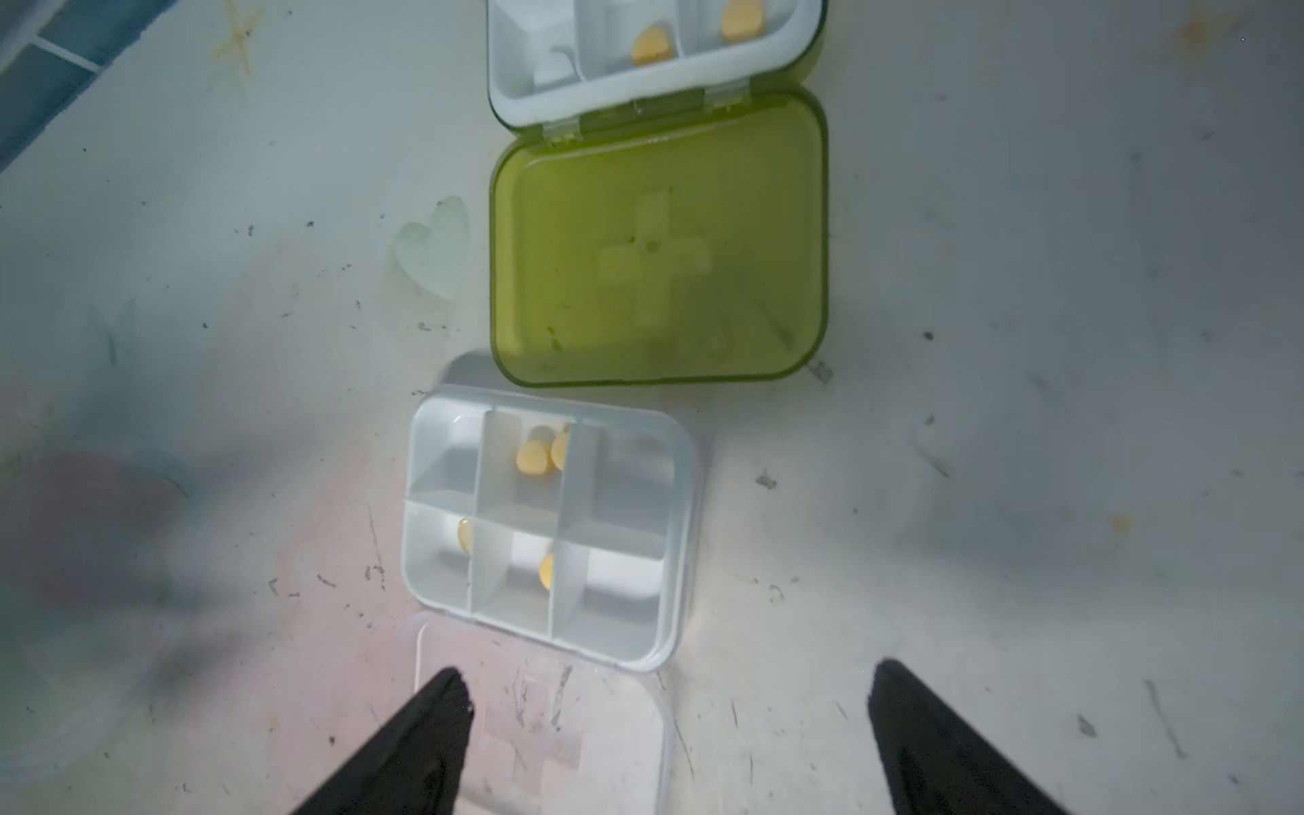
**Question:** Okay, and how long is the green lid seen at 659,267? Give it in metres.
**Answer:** 0.106 meters

